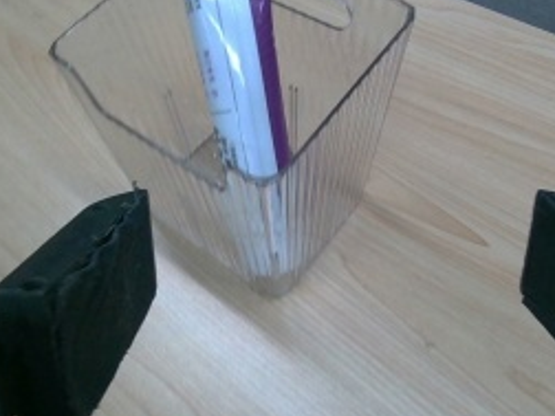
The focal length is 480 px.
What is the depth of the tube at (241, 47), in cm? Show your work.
Actual size: about 3.2 cm
Edge pixels: (198, 53), (274, 44)
Size in the image = sqrt((274 - 198)^2 + (53 - 44)^2) = 77 px
Distance = focal length * actual size / size in the image = 480 * 3.2 / 77 = 19.9 cm
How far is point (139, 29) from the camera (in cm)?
20.7
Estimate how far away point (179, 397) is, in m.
0.206
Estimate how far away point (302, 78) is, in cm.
23.1
